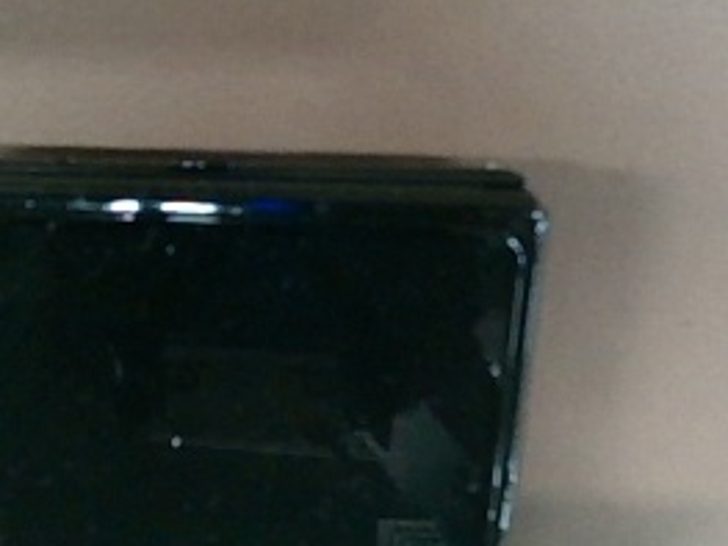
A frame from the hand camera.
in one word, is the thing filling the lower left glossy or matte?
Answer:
glossy
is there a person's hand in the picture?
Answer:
no, there isn't
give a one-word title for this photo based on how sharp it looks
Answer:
blurry
What's the depth of the point at (206, 455) in this frame?
Answer:
121 mm
I'd like to know the distance between the point at (206, 455) and the point at (491, 514).
Answer:
34 mm
